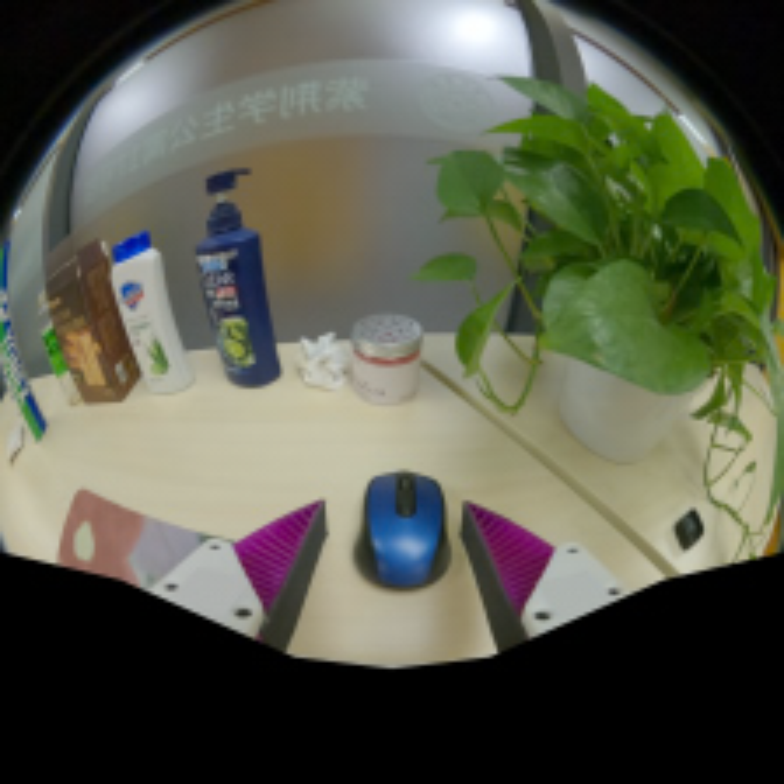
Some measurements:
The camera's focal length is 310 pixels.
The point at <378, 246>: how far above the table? Its height is 4.2 inches.
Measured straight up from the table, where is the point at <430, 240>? Its height is 4.7 inches.
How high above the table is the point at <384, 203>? It's 7.0 inches up.
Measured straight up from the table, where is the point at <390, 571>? It's 1.2 inches up.
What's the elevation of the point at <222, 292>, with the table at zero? Its height is 4.7 inches.
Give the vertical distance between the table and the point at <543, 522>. Its height is 0.0 inches.
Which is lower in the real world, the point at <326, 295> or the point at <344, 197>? It's the point at <326, 295>.
